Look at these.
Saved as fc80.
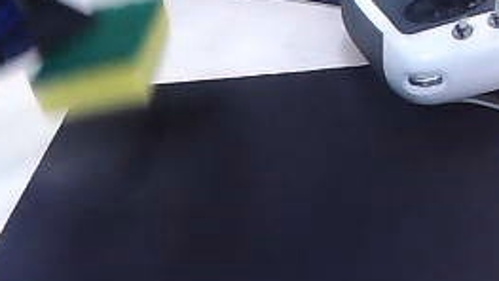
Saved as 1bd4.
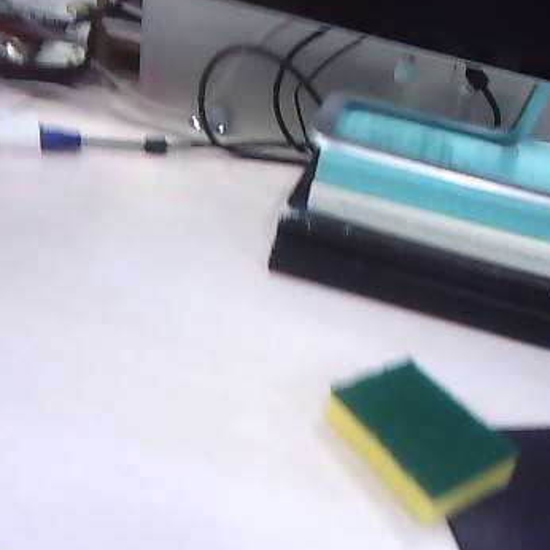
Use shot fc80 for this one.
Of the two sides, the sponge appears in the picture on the left.
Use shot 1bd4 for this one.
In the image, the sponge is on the right.
